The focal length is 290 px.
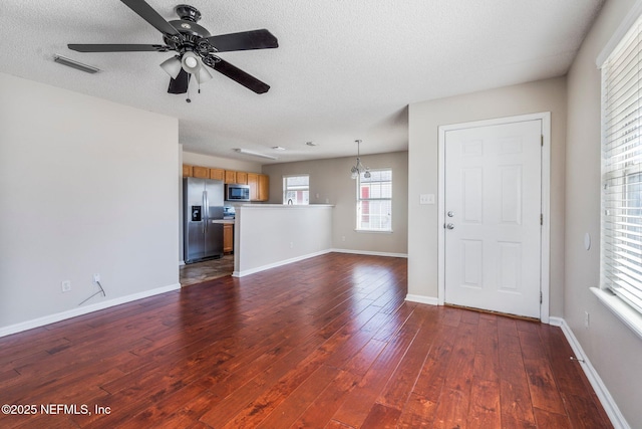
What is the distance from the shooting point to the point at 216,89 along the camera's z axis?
3.15 m

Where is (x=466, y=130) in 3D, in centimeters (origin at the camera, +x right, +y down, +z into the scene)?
(165, -95, 322)

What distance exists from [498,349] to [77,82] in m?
4.70

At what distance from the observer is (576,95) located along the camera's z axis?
245 centimetres

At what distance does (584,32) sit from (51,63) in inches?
171

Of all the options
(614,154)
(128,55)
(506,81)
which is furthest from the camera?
(506,81)

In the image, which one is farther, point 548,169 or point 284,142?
point 284,142

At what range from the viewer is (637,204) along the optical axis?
1.49 meters

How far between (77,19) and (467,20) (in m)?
2.68

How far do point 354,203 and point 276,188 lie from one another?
2.57 meters

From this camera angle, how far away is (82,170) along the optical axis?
125 inches

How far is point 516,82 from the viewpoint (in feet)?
9.66

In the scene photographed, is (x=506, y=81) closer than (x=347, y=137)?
Yes

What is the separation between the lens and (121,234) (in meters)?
3.52

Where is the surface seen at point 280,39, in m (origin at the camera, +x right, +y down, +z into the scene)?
(-0.31, -1.34, 2.20)

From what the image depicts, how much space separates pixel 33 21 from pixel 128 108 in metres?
1.66

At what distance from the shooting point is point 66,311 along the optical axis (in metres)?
3.06

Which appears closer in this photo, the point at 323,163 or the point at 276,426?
the point at 276,426

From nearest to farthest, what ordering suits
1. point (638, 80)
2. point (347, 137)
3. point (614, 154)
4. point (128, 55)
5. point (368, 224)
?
point (638, 80) → point (614, 154) → point (128, 55) → point (347, 137) → point (368, 224)

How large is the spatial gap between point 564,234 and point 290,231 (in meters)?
4.43

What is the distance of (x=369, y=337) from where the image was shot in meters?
2.61

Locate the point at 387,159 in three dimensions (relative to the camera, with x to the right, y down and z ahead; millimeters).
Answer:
(1601, -1324, 6848)

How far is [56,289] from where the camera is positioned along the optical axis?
300 cm
